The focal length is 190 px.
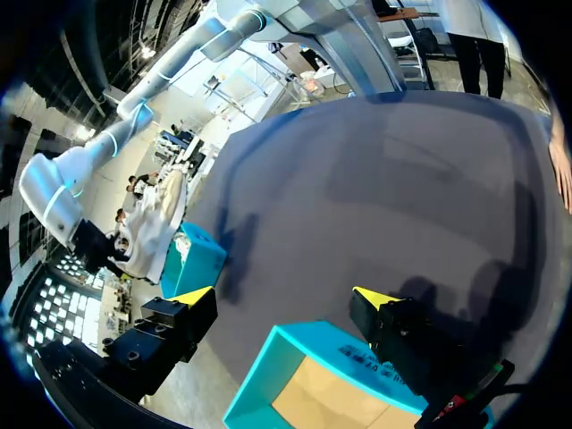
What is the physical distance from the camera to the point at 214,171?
3.551ft

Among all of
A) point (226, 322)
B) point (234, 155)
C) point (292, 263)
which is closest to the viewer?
point (292, 263)

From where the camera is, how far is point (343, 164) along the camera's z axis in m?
0.45

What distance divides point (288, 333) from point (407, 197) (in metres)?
0.32

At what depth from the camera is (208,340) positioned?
53.4 centimetres

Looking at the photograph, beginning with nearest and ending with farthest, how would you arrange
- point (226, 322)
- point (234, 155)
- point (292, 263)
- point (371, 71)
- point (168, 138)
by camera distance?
point (292, 263)
point (226, 322)
point (371, 71)
point (234, 155)
point (168, 138)

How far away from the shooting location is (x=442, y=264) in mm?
224

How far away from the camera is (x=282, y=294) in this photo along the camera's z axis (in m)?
0.42

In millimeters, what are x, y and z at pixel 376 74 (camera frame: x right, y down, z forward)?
(428, -670, 605)

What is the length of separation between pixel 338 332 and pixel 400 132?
0.46 metres

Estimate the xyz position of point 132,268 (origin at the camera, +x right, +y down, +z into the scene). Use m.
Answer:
(-0.347, 0.113, 0.319)

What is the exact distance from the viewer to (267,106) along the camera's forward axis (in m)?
2.84

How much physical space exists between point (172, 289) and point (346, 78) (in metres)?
1.32

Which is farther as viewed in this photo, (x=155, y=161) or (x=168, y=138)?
(x=155, y=161)

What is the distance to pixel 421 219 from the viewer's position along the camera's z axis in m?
0.28

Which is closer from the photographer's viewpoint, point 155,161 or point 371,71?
point 371,71

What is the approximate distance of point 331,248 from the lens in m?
0.39

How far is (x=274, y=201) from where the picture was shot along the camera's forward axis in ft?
1.86

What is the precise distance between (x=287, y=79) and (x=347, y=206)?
12.098ft

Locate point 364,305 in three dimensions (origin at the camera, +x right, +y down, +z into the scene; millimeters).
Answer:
(42, 45, 85)

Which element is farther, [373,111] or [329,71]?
[329,71]

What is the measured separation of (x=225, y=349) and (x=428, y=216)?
0.63 m

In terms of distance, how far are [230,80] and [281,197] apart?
3.98 metres
